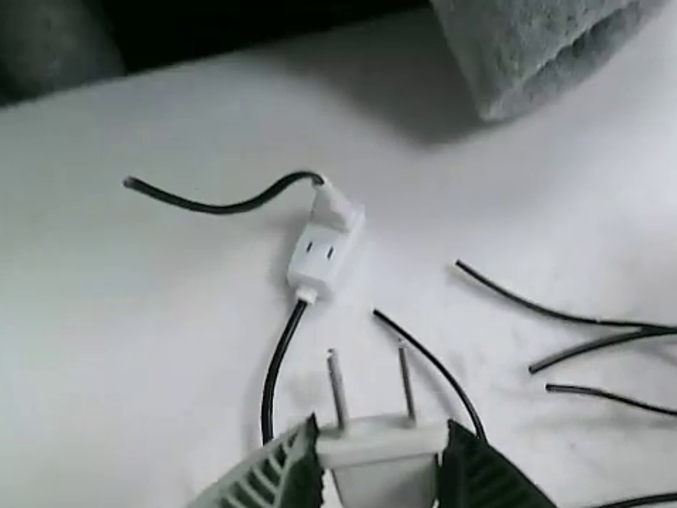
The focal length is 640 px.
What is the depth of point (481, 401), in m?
0.304
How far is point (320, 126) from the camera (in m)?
0.369
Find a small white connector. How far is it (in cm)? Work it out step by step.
Position in the image: (327, 241)
Edge pixels: (306, 300), (344, 195)
Size in pixels = sqrt((344 - 306)^2 + (300 - 195)^2) = 112 px
Actual size: about 5.7 cm
Distance = focal length * actual size / size in pixels = 640 * 5.7 / 112 = 32.6 cm
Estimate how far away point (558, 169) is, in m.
0.351
